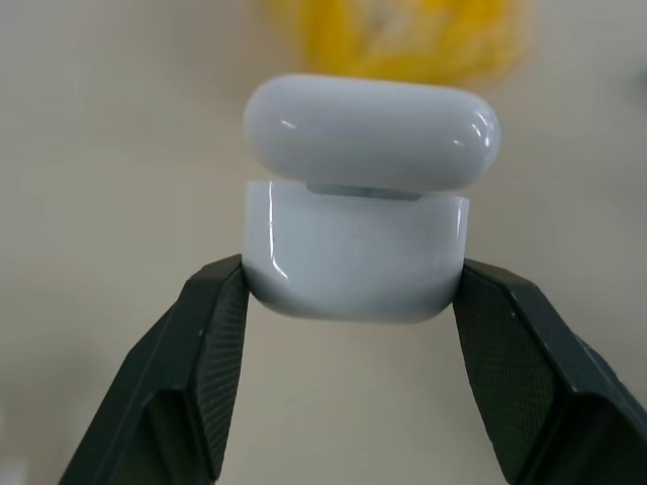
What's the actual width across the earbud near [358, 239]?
Around 4.9 cm across.
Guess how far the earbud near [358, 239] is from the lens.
Its depth is about 8.6 cm.
